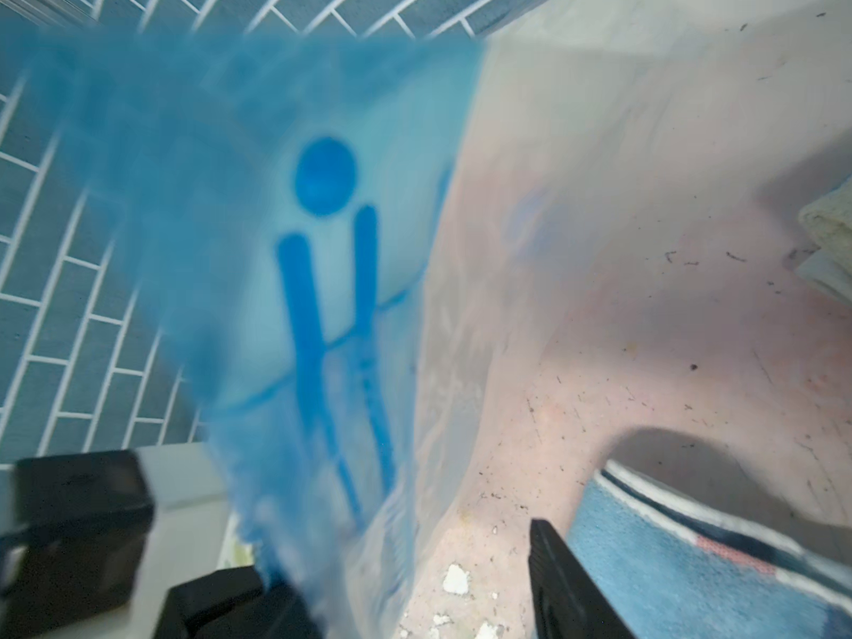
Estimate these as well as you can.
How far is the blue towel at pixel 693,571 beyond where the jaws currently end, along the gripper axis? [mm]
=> 32 millimetres
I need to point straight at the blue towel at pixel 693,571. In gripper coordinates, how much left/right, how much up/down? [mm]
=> 108 millimetres to the right and 65 millimetres down
